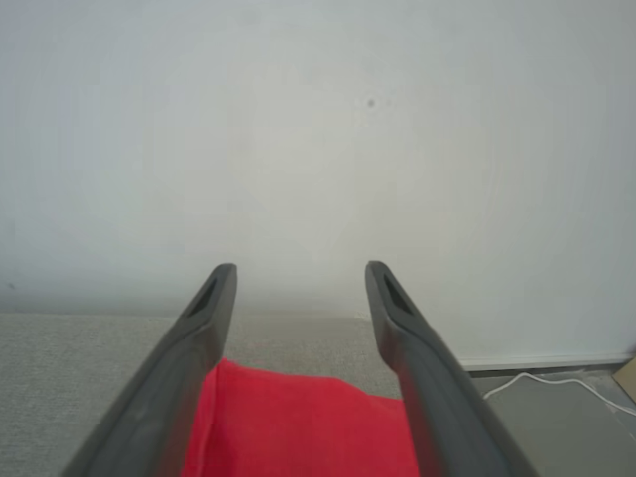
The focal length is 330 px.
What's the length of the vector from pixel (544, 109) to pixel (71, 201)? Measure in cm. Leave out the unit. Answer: 56.6
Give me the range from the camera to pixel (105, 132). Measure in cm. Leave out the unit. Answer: 31.5
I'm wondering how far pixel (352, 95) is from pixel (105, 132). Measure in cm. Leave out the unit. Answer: 25.3
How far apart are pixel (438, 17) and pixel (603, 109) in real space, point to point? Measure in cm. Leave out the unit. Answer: 26.7
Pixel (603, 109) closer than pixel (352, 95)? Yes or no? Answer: No
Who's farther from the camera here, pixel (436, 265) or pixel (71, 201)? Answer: pixel (436, 265)
